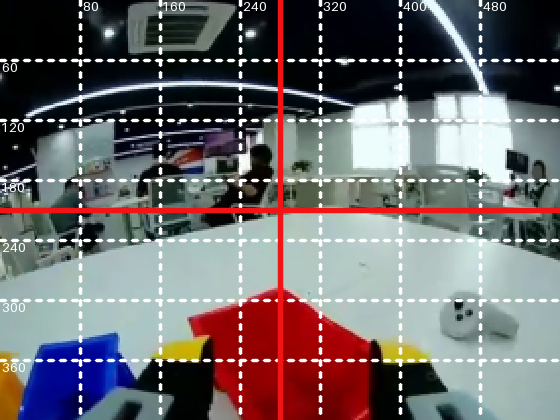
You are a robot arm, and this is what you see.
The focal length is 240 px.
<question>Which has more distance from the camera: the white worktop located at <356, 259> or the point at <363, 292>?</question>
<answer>The white worktop located at <356, 259>.</answer>
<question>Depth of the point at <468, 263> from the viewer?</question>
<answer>Approx. 43.2 cm.</answer>
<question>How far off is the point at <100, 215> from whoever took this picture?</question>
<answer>Approx. 223.1 cm.</answer>
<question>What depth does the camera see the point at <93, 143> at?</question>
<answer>Approx. 262.5 cm.</answer>
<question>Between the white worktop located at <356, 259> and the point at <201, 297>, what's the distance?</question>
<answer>Approx. 35.4 cm.</answer>
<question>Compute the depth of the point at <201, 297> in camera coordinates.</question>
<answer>Approx. 39.4 cm.</answer>
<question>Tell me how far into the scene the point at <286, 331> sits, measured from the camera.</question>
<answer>Approx. 23.8 cm.</answer>
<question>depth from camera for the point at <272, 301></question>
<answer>Approx. 25.3 cm.</answer>
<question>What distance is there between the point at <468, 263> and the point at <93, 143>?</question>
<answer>Approx. 408.1 cm.</answer>
